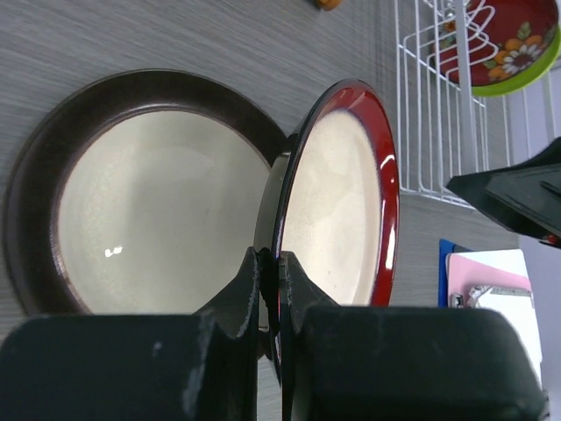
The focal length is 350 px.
closest between the surface at x=540, y=264 and the grey-rimmed plate at x=131, y=202: The grey-rimmed plate at x=131, y=202.
the surface at x=479, y=248 depth from viewpoint: 59.0 centimetres.
deeper object, the surface at x=479, y=93 vs the surface at x=155, y=295: The surface at x=479, y=93.
